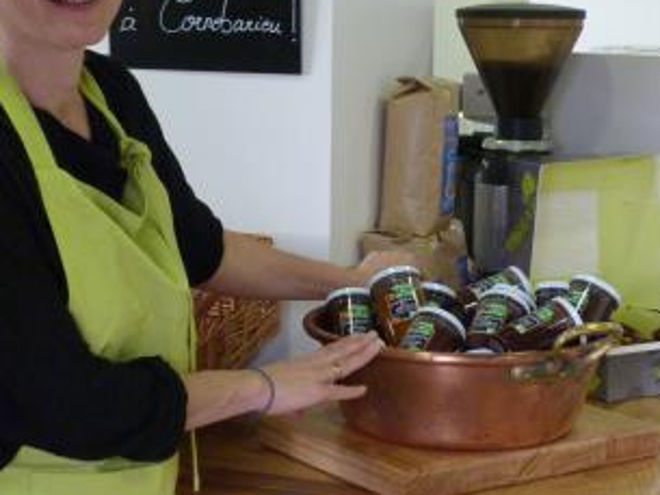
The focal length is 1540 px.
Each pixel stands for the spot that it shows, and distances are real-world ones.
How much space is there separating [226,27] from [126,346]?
945 mm

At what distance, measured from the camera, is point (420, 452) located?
5.52 feet

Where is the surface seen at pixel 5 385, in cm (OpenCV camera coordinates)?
(-30, 13, 141)

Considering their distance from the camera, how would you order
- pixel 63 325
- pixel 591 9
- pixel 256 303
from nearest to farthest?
pixel 63 325
pixel 256 303
pixel 591 9

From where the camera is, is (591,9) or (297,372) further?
(591,9)

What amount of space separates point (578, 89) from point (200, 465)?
1.13 m

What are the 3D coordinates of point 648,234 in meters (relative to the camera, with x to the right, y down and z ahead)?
(0.49, -0.02, 2.40)

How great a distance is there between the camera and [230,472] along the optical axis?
5.75ft

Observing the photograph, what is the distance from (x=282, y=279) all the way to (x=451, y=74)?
30.4 ft

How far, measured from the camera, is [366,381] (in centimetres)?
171

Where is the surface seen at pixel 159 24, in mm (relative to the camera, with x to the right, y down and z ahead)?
(-270, -352, 2428)

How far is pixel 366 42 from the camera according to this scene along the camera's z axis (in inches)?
97.5

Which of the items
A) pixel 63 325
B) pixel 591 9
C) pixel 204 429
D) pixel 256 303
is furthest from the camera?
pixel 591 9

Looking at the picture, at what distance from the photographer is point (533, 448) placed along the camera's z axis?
170cm

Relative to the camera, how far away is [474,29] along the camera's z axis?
2485mm

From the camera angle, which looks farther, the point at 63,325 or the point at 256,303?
the point at 256,303

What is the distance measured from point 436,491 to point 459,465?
0.13ft

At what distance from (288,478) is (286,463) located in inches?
2.0

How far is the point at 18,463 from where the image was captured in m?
1.52

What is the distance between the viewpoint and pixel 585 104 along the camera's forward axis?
8.52ft

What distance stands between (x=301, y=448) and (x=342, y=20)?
0.84 metres

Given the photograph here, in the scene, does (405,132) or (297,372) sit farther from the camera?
(405,132)

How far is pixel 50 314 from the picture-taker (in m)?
1.42
